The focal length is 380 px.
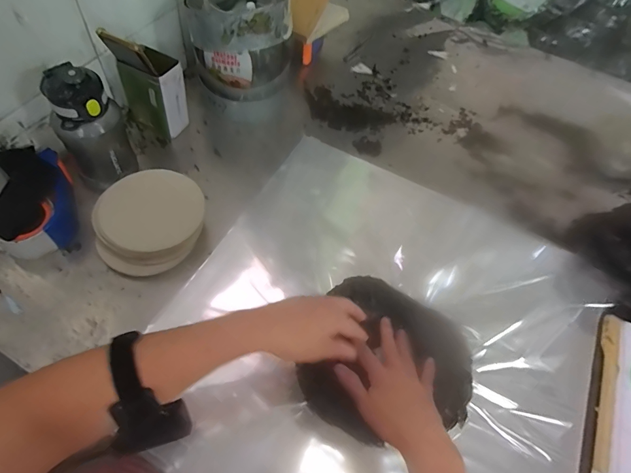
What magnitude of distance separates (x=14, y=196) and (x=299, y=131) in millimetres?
487

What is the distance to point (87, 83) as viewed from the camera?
46.8 cm

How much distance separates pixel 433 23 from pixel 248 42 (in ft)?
1.964

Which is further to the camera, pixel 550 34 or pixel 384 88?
pixel 550 34

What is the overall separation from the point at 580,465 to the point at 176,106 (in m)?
0.775

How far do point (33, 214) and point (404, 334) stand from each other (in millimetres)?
534

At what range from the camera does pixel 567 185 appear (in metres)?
0.734

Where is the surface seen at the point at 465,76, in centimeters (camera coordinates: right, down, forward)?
(34.3, -36.9, 89.9)

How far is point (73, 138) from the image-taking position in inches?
20.10

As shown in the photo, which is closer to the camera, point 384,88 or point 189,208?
point 189,208

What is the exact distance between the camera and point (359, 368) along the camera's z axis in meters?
0.432

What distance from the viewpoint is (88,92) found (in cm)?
46.8

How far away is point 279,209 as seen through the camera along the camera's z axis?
0.609m

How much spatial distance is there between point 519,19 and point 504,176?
2.525ft

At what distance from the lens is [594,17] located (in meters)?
1.287

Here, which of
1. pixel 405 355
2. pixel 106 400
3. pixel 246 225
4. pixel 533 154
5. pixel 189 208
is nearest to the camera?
pixel 106 400

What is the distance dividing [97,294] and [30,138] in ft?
0.871

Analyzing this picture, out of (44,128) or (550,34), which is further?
(550,34)

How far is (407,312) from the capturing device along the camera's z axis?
0.500m

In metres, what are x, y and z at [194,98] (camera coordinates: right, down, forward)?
(-0.249, -0.282, 0.766)

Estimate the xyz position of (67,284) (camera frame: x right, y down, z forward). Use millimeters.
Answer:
(-357, 69, 524)

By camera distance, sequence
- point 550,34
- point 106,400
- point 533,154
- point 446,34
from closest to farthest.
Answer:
1. point 106,400
2. point 533,154
3. point 446,34
4. point 550,34

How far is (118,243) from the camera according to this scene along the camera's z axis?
19.86 inches
